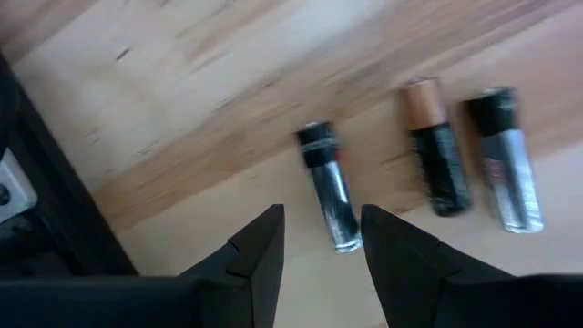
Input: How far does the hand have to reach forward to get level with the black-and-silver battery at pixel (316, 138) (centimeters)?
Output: 1.4 centimeters
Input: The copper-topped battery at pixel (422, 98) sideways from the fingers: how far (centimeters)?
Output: Right by 3.4 centimeters
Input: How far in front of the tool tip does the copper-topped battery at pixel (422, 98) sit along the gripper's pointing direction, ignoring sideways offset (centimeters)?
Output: 0.8 centimeters
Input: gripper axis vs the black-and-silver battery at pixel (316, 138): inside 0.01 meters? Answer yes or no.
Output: No
